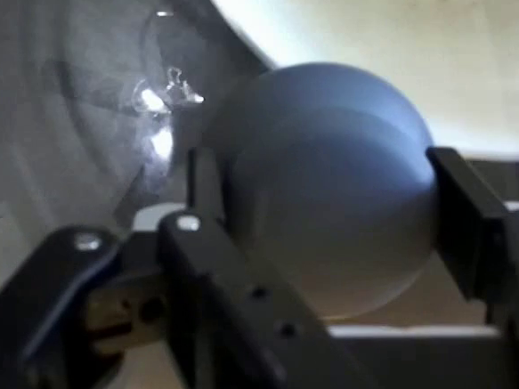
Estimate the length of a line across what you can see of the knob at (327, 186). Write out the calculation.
Physical span ~ 6.4 cm
Opposite edges: (301, 66), (356, 315)
Span in the image = sqrt((356 - 301)**2 + (315 - 66)**2) = 255 px
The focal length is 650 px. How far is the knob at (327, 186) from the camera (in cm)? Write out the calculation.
Distance from the camera = focal length * physical span / span in the image = 650 * 6.4 / 255 = 16.3 cm
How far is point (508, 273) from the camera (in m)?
0.113
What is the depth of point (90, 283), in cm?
10.7
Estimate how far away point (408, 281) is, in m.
0.157
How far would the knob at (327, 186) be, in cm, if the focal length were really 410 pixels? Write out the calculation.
Distance from the camera = focal length * physical span / span in the image = 410 * 6.4 / 255 = 10.3 cm
